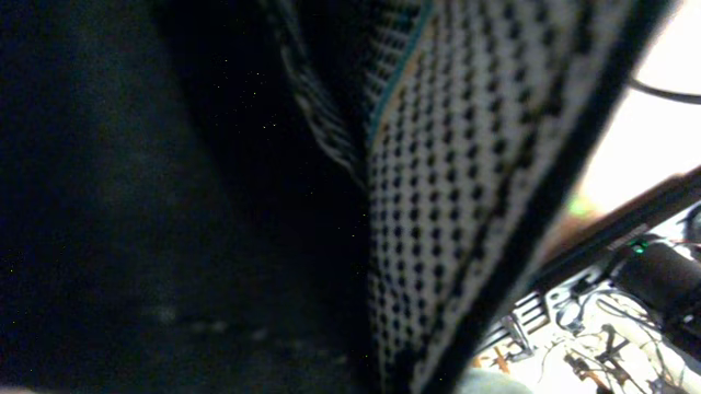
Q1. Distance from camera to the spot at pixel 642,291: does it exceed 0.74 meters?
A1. No.

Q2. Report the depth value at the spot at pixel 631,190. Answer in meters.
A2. The depth is 0.352 meters.

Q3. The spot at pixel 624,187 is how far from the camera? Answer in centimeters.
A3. Somewhere near 34.6 centimeters.

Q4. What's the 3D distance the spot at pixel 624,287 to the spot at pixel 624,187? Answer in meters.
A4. Estimated: 0.103 meters.

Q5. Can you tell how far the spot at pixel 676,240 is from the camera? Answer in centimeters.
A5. 36.6 centimeters, roughly.

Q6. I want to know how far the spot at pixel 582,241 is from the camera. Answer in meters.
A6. About 0.371 meters.

